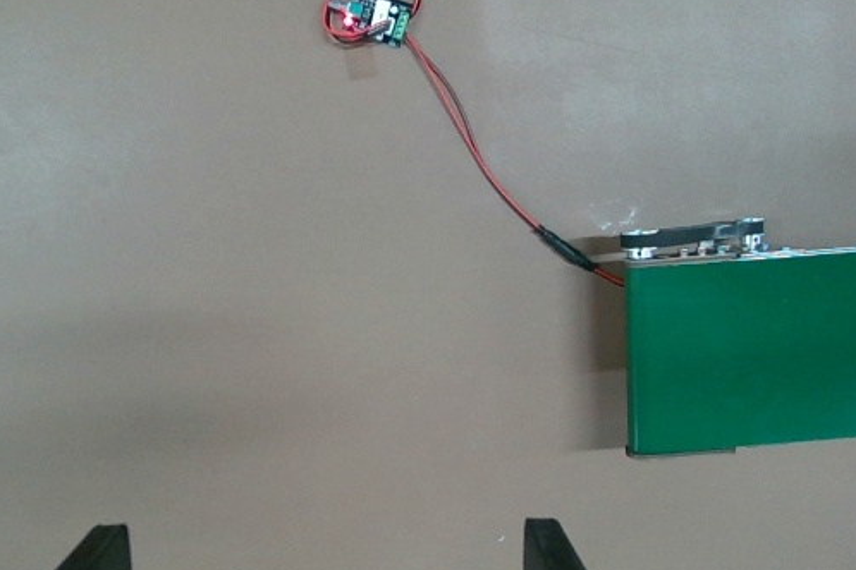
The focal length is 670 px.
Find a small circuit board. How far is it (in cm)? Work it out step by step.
Position in the image: (370, 7)
Edge pixels: (345, 6), (405, 26)
Size in the image = √((405 - 345)² + (26 - 6)²) = 63 px
Physical size ≈ 5.0 cm
Distance = focal length · physical size / size in the image = 670 · 5.0 / 63 = 53.2 cm
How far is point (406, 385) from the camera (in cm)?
58.0
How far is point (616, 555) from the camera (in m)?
0.60
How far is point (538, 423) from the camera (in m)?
0.58
